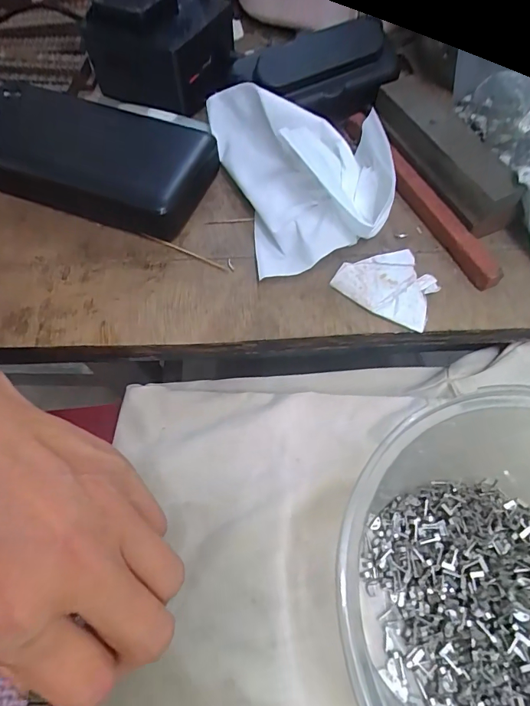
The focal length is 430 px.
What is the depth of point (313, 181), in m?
0.226
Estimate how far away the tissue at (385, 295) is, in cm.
23.1
